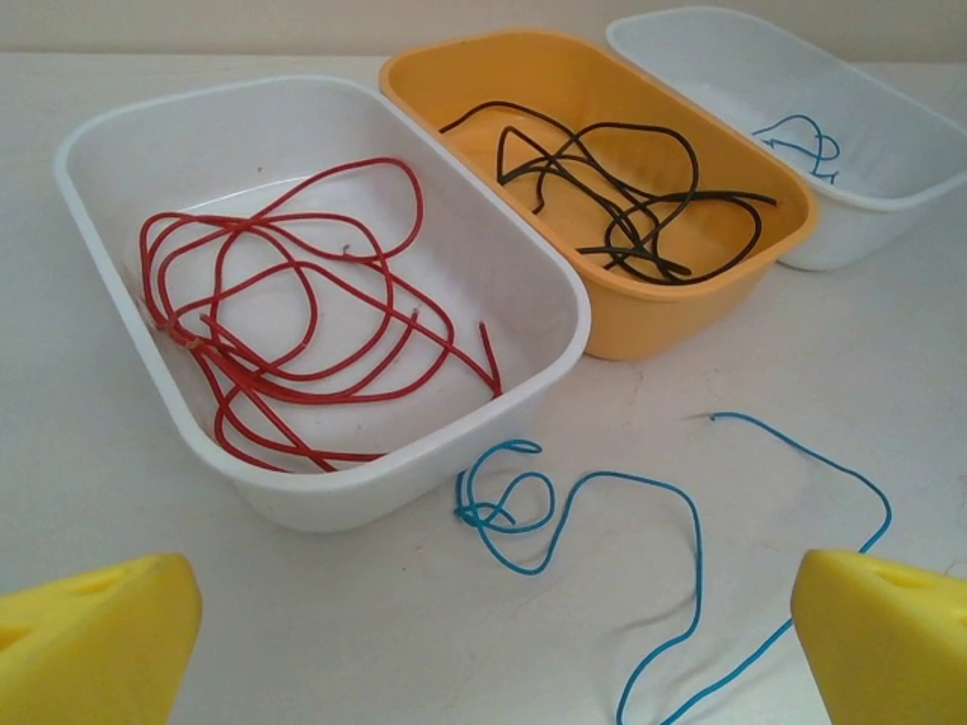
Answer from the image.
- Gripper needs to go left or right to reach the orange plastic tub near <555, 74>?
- right
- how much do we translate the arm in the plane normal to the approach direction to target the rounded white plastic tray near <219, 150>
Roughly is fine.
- 15 cm to the left, 4 cm up
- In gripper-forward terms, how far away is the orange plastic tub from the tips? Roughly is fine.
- approximately 39 cm
